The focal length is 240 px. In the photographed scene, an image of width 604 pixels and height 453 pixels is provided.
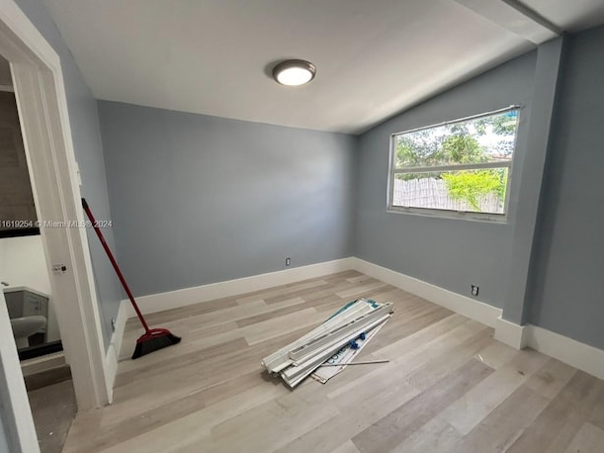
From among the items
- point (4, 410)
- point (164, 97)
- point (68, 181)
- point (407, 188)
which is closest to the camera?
point (4, 410)

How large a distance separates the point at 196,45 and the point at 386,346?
2.78 m

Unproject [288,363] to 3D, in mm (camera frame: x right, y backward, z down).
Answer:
(-99, -1820, 1014)

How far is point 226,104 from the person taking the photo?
2.54 metres

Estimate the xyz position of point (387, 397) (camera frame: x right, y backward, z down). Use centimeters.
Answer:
(56, -161, 113)

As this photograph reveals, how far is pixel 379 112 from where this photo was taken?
120 inches

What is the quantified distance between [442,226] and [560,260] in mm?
1023

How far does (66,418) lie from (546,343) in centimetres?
347

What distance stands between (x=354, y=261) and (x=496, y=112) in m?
2.65

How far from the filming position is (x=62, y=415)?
4.99 ft

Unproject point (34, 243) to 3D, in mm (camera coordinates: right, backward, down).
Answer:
(-2228, -2083, 144)

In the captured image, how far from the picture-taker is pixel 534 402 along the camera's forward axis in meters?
1.56

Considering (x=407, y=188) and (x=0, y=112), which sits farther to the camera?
(x=407, y=188)

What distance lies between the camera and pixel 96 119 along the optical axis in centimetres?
224

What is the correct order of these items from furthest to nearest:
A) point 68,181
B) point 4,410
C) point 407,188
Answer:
point 407,188, point 68,181, point 4,410

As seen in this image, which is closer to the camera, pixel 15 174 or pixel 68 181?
pixel 68 181

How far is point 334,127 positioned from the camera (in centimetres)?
340

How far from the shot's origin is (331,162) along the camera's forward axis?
3640 mm

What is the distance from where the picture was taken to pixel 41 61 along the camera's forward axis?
1160 millimetres

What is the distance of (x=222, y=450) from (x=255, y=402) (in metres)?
0.32

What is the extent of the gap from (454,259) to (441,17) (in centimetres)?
221

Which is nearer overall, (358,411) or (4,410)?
(4,410)

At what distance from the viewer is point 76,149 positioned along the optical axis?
1560mm
